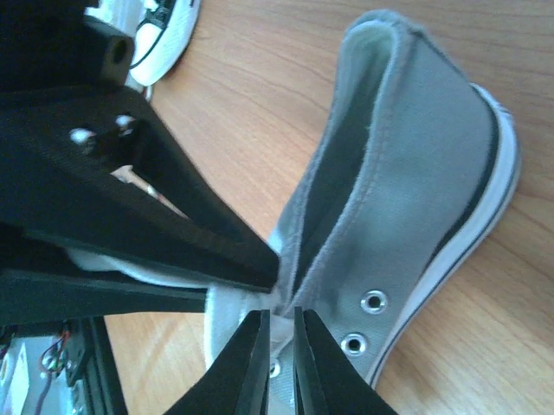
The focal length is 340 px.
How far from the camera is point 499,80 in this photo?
5.40 inches

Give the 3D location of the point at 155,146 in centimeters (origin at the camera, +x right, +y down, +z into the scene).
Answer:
(-4.0, -2.0, 11.0)

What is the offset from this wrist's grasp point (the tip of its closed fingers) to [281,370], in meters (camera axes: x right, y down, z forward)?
(0.001, 0.028, 0.033)

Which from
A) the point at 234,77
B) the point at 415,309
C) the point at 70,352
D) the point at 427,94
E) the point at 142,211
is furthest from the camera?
the point at 70,352

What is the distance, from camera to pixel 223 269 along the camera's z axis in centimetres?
9.1

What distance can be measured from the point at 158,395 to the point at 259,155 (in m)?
0.21

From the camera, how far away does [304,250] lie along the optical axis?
0.12 meters

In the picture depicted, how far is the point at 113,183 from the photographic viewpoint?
7.4 centimetres

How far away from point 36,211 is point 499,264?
146 millimetres

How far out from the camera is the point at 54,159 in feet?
0.22

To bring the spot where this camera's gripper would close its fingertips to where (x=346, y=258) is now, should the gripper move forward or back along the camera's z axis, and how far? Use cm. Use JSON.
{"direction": "forward", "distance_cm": 1.9}

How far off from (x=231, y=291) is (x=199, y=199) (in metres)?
0.03

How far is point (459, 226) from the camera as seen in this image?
11.2 centimetres

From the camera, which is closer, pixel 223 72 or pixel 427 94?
pixel 427 94

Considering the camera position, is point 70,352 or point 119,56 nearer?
point 119,56

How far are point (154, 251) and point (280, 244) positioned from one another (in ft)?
0.17

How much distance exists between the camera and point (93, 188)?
2.78 inches

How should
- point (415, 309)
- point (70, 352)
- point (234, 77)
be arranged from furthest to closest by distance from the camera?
point (70, 352) → point (234, 77) → point (415, 309)

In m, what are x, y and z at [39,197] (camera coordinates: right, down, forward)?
(-0.048, -0.002, 0.068)

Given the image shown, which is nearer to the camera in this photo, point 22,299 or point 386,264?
point 22,299

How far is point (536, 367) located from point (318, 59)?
190 millimetres

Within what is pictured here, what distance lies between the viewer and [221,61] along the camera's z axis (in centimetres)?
30.5

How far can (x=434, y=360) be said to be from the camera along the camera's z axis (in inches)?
5.33

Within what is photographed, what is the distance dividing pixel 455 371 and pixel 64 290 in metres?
0.14

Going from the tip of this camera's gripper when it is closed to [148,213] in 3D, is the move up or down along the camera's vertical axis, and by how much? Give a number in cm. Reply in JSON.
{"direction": "up", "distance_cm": 3.2}

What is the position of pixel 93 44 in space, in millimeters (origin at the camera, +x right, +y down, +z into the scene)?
(-53, -47, 98)

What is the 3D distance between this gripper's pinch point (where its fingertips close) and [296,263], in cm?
2.6
